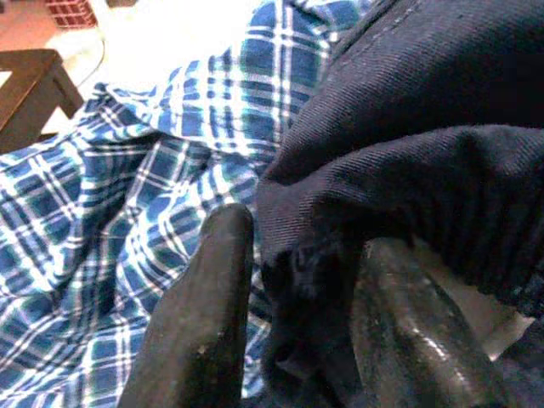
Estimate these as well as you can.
sensor-to-surface at [365, 365] distance (centimeters) ... 7.3
extra depth of the surface at [152, 170] over the surface at [392, 157] (centimeters) ... 5.7
the surface at [328, 287] vs the surface at [433, 51] nearer ... surface at [433, 51]
which farther the surface at [450, 57] vs the surface at [240, 210] ... surface at [240, 210]
